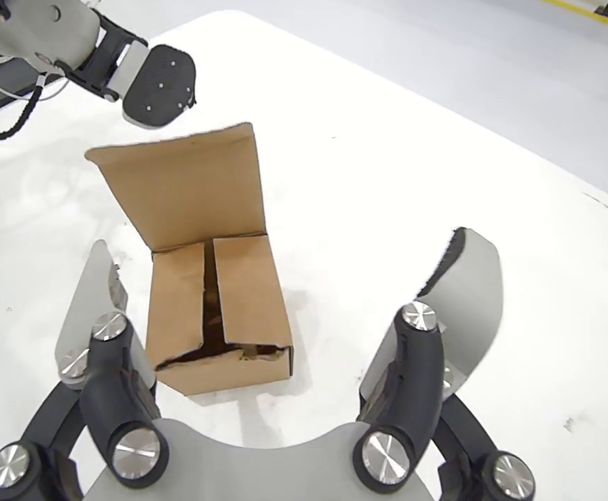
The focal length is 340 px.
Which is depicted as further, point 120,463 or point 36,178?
point 36,178

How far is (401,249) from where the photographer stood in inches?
12.32

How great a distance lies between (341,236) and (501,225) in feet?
0.51

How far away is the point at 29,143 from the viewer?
38.9 centimetres

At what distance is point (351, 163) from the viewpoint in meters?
0.37

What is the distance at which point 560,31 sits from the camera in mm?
1687

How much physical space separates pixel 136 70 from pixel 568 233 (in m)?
0.39

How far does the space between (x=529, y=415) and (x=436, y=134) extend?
0.28 m

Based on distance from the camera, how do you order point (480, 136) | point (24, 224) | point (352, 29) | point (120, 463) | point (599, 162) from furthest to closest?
point (352, 29)
point (599, 162)
point (480, 136)
point (24, 224)
point (120, 463)

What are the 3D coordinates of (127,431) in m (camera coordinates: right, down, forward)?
(-0.033, 0.034, 0.061)

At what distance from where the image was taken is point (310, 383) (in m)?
0.25

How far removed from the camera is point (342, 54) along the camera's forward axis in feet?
5.14

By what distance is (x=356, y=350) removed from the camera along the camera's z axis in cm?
26.8

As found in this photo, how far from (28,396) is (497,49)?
6.757 ft

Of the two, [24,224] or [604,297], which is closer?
[604,297]

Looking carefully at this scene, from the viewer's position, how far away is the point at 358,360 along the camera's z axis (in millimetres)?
264

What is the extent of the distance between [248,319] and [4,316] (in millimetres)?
247

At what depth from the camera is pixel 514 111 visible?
1376 mm

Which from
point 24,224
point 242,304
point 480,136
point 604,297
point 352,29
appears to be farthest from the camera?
point 352,29

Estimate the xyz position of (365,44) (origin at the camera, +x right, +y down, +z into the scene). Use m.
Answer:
(0.286, -1.004, 1.613)

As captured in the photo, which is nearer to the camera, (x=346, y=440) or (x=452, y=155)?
(x=346, y=440)

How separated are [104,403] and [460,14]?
230.3cm

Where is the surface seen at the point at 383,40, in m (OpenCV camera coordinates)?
(0.379, -1.034, 1.628)
